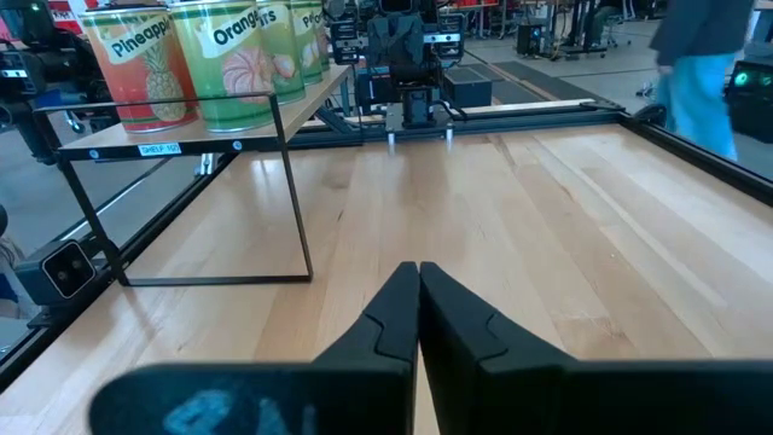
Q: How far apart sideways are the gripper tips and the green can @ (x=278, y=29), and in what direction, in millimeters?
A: The left/right gap between the gripper fingers and the green can @ (x=278, y=29) measures 116 millimeters to the left.
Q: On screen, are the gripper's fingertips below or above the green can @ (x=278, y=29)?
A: The gripper's fingertips appear below the green can @ (x=278, y=29) in the photo.
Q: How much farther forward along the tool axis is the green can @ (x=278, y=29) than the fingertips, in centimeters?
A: Only counting the approach direction, the green can @ (x=278, y=29) is forward of the fingertip plane by 33.0 centimeters.
